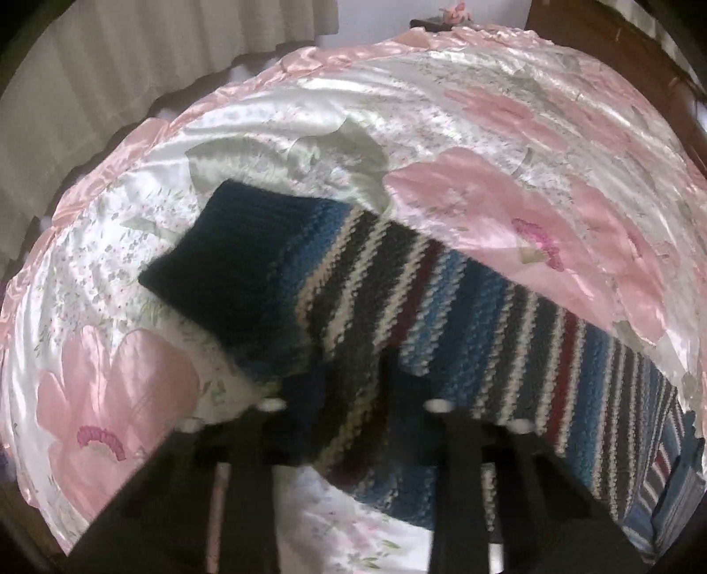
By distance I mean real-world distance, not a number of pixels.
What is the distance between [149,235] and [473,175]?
0.240m

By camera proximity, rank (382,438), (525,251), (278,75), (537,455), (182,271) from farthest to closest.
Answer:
(278,75) → (525,251) → (182,271) → (382,438) → (537,455)

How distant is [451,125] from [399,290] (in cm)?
19.1

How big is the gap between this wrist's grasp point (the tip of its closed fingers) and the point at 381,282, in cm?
4.1

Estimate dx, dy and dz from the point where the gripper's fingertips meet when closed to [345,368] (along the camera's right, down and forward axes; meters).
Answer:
(-0.004, -0.001, -0.015)

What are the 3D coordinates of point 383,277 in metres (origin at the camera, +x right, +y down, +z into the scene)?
(0.014, -0.006, 0.134)

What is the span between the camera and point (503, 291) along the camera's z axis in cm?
13.9

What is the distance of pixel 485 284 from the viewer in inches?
5.50

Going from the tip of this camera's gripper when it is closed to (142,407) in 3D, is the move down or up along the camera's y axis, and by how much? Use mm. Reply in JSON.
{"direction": "down", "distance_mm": 24}

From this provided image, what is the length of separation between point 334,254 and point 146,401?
0.127 m

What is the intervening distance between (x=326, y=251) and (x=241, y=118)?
165 millimetres

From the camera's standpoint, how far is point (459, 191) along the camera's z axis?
0.176 metres

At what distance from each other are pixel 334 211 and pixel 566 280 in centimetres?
17.5

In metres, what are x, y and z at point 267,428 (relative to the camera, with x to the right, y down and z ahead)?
(-0.025, 0.039, 0.067)

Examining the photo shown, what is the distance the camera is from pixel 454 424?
67mm

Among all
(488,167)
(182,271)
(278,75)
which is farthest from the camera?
(278,75)

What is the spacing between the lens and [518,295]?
5.47 inches

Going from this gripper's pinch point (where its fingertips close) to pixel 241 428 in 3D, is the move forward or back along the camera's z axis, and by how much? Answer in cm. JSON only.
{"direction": "back", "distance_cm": 6.7}

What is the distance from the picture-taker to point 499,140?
0.713 feet

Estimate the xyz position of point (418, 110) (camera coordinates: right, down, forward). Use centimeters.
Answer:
(6.1, -17.5, 21.7)

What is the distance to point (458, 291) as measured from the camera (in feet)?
0.445

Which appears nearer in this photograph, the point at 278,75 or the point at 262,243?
the point at 262,243

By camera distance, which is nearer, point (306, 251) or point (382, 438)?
point (382, 438)

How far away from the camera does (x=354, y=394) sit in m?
0.110

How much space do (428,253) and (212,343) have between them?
121 millimetres

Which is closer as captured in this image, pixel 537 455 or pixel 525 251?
pixel 537 455

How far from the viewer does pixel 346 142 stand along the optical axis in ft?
0.603
